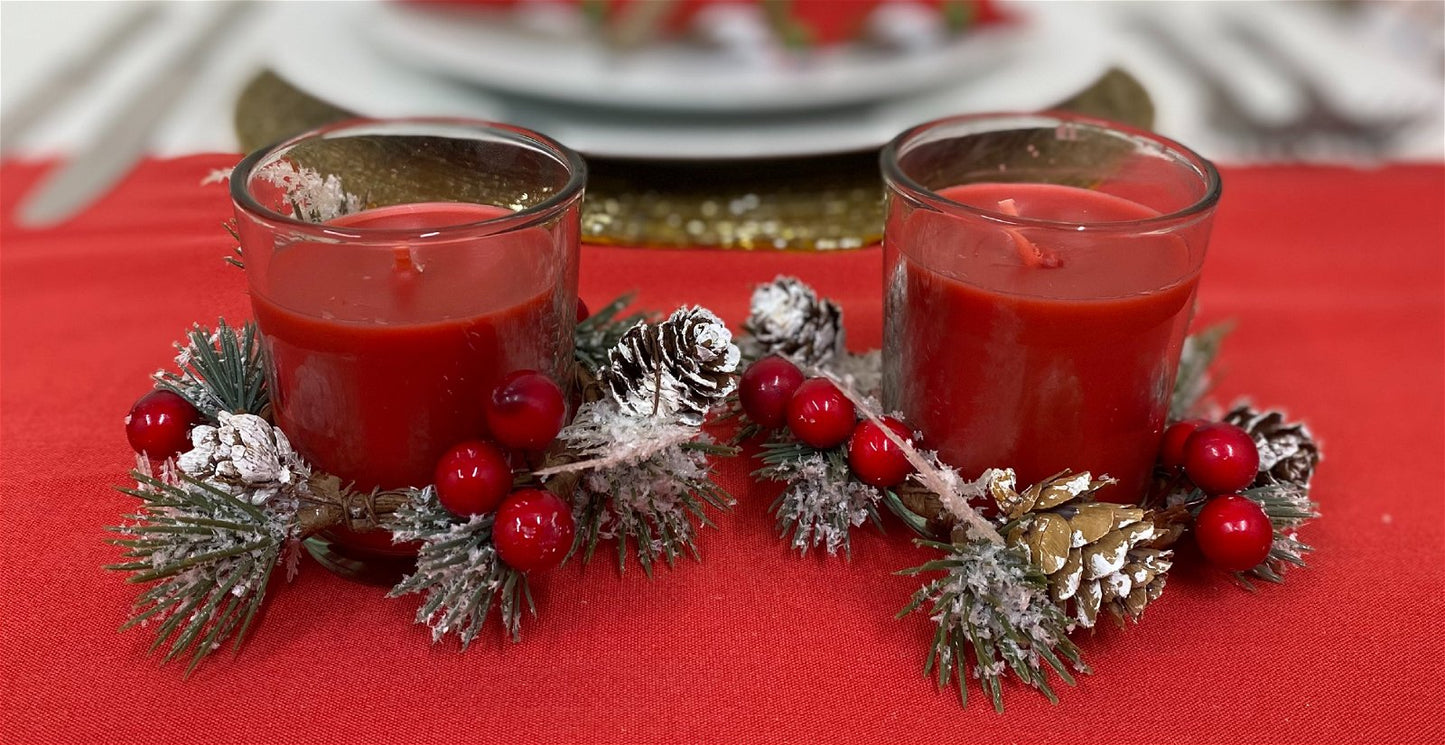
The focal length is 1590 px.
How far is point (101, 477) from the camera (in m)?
0.334
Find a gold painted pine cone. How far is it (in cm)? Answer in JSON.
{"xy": [1084, 545], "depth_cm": 28.4}
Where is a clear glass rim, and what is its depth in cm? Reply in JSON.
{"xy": [415, 233], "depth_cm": 27.0}
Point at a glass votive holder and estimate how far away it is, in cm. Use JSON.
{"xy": [405, 289], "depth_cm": 28.2}
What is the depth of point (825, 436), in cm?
31.1
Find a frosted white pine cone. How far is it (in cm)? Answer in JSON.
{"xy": [674, 367], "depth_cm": 29.8}
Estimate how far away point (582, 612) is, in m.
0.298
